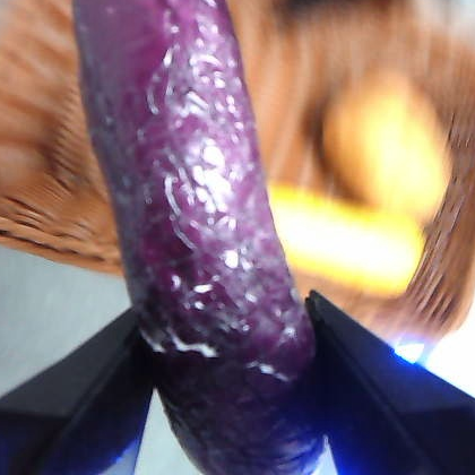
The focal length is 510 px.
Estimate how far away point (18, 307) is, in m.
0.369
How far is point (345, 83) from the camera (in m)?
0.352
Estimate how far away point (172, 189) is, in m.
0.083
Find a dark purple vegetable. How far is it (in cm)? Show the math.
Location: (186, 158)
Opposite edges: (117, 222), (264, 184)
Apparent size = √((264 - 117)² + (222 - 184)²) = 152 px
Physical size ≈ 2.7 cm
Depth = focal length · physical size / apparent size = 510 · 2.7 / 152 = 9.1 cm
